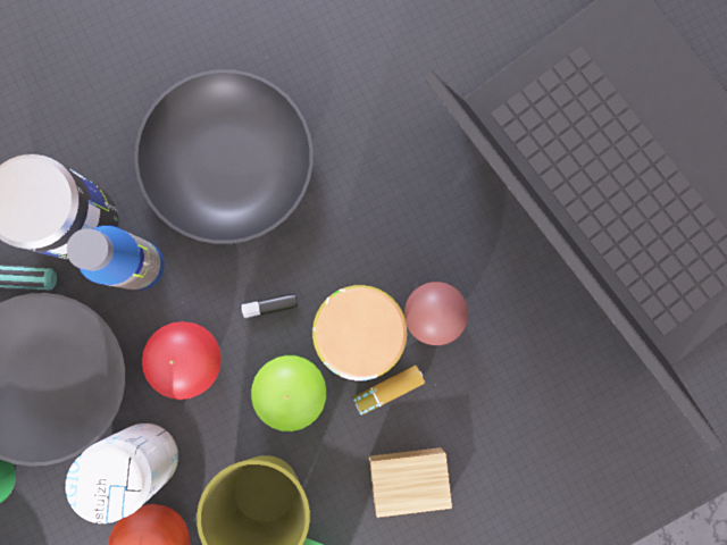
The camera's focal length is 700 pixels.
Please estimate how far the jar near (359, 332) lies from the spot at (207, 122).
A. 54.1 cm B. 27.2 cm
B.
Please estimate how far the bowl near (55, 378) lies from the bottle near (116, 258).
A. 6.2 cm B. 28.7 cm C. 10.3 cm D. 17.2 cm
D.
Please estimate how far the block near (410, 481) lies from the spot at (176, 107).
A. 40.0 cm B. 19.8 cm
A.
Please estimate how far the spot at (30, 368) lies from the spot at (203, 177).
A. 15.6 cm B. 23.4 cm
B.
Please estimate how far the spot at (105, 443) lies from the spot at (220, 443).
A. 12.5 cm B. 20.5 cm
A.
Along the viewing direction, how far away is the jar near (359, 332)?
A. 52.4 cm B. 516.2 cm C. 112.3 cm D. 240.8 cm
A.
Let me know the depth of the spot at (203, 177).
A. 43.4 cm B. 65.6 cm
B.
